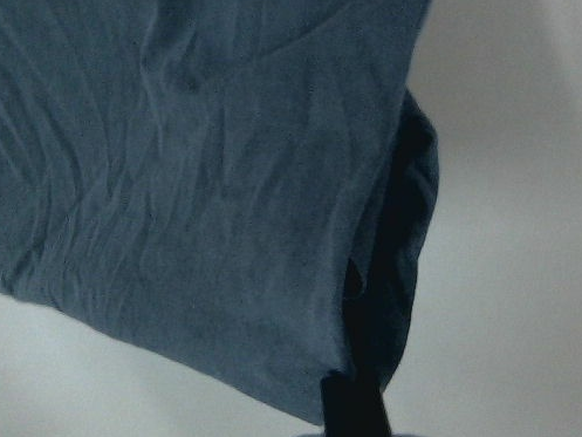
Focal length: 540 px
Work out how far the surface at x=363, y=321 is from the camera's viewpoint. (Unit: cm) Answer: 17cm
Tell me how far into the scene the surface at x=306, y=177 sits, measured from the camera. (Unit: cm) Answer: 20cm
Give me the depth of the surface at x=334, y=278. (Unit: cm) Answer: 17cm
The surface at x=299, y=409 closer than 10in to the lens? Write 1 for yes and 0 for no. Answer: 1
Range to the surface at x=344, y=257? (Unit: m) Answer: 0.17m
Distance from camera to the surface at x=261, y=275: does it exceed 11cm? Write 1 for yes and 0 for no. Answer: 1
